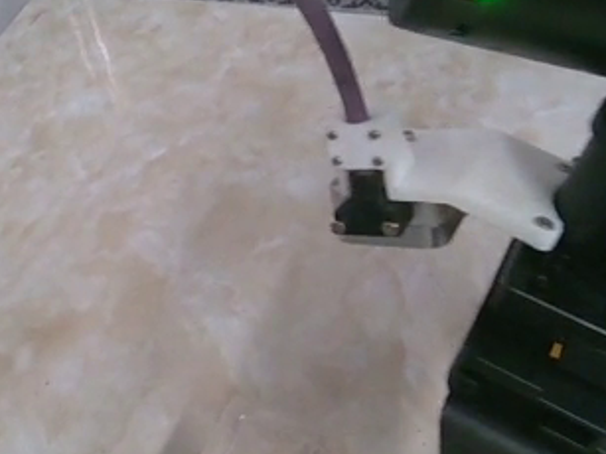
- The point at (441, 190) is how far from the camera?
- around 251 mm
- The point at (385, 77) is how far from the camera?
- around 566 mm
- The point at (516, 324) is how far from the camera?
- around 235 mm
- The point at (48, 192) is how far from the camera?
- around 523 mm
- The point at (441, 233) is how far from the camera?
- around 269 mm
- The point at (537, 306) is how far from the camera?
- around 228 mm
